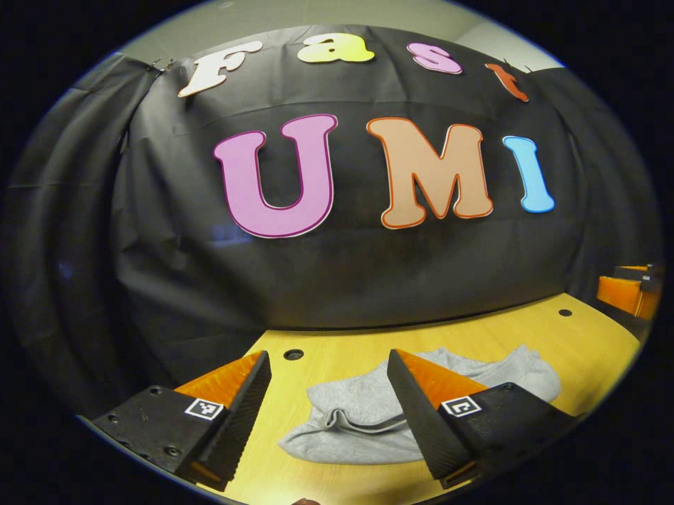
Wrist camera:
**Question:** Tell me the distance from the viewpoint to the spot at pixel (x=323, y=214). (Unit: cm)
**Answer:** 49cm

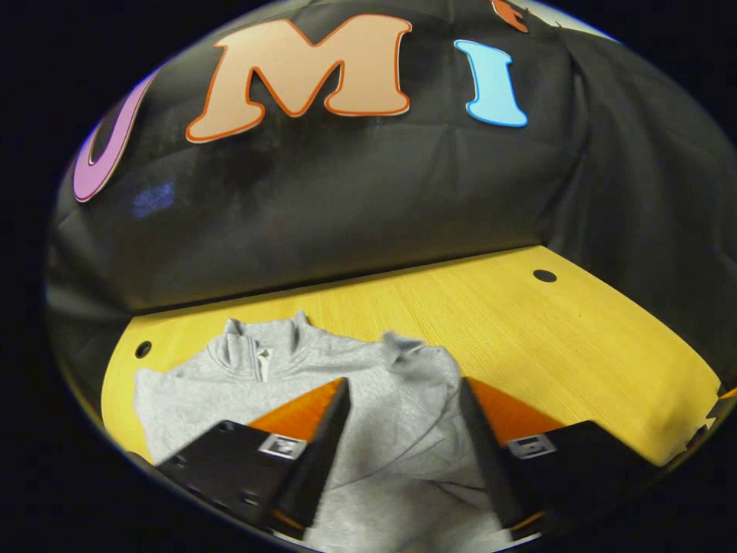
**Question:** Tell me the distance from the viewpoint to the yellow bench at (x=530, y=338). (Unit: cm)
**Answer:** 29cm

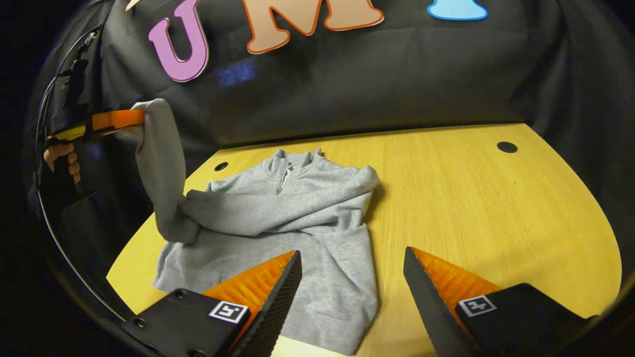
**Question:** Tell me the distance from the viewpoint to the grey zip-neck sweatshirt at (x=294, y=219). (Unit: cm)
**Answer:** 36cm

